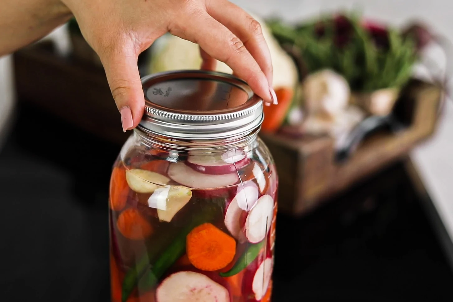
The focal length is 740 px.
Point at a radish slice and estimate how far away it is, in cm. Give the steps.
Pixel: (199, 178)
Endpoints: (167, 172), (236, 182)
Apparent size = √((236 − 167)² + (182 − 172)²) = 70 px
Physical size ≈ 4.9 cm
Distance = focal length × physical size ÷ apparent size = 740 × 4.9 ÷ 70 = 51.8 cm
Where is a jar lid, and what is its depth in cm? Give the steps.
Pixel: (199, 105)
Endpoints: (145, 102), (262, 109)
Apparent size = √((262 − 145)² + (109 − 102)²) = 117 px
Physical size ≈ 8.2 cm
Distance = focal length × physical size ÷ apparent size = 740 × 8.2 ÷ 117 = 51.9 cm
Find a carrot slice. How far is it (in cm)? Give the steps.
Pixel: (209, 248)
Endpoints: (187, 237), (233, 258)
Apparent size = √((233 − 187)² + (258 − 237)²) = 51 px
Physical size ≈ 3.5 cm
Distance = focal length × physical size ÷ apparent size = 740 × 3.5 ÷ 51 = 50.8 cm
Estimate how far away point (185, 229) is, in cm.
52.0
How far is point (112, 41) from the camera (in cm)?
50.0
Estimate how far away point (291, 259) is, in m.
0.757
